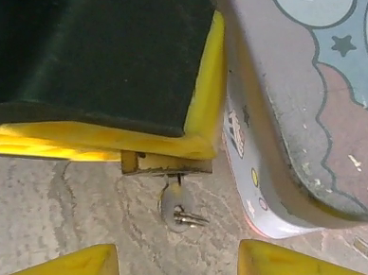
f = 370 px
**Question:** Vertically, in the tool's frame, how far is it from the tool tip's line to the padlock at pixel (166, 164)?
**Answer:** Up: 0.5 inches.

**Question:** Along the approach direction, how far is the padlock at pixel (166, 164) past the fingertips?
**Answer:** About 0.9 inches.

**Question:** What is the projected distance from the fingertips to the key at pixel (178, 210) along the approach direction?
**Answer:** About 1.8 inches.

